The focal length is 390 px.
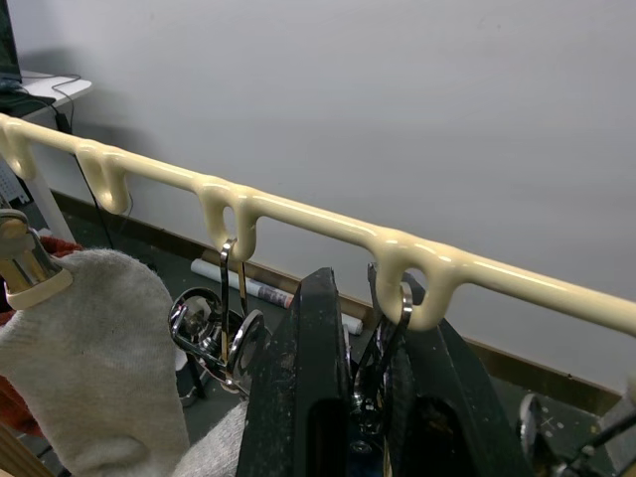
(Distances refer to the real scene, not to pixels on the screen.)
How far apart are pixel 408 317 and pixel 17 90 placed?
117.3 centimetres

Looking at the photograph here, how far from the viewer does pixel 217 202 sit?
0.275 feet

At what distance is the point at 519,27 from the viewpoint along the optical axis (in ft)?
2.023

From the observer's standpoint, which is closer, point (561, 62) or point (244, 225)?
point (244, 225)

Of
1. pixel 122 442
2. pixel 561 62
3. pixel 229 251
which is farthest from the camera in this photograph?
pixel 561 62

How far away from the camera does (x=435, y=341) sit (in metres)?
0.070

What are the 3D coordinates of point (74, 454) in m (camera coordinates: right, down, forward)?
(-0.123, 0.111, 0.192)

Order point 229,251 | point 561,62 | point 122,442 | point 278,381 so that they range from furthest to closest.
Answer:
point 561,62
point 122,442
point 229,251
point 278,381

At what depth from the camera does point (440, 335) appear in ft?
0.234

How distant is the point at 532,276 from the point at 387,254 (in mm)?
24

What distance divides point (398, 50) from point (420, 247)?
2.417ft

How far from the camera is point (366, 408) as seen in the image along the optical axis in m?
0.075

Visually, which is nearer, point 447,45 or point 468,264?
point 468,264

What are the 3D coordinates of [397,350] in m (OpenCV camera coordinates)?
(0.015, 0.021, 0.071)

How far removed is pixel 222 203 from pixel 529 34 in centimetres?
71.8

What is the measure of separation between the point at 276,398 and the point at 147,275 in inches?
5.64

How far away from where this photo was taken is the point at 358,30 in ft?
2.339

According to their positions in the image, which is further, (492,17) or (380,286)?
(492,17)

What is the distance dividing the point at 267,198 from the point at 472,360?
1.92 inches

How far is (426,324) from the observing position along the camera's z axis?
0.071 meters

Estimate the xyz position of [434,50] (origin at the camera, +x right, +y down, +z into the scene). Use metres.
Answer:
(0.208, -0.330, 0.683)

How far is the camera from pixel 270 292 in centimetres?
115.3

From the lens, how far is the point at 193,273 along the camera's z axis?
4.085 feet
